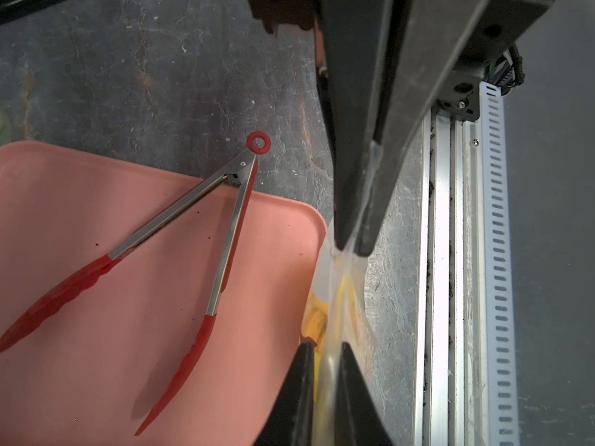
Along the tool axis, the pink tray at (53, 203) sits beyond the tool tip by 5.6 inches.
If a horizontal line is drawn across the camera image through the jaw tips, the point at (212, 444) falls below it.
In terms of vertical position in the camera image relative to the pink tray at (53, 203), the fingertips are further down.
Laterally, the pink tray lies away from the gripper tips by 9.5 inches to the left.
